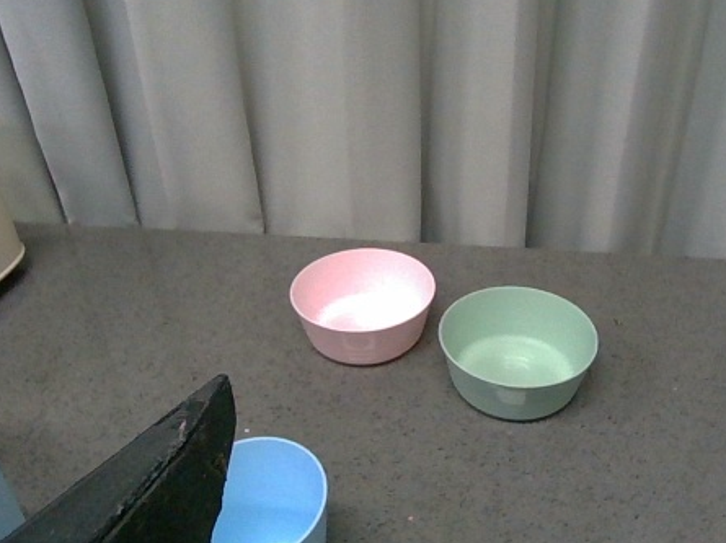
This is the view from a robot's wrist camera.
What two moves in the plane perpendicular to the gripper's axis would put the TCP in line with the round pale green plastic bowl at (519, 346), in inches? 2.4 inches right, 10.6 inches down
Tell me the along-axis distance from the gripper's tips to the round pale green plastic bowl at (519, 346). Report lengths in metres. 0.348 metres
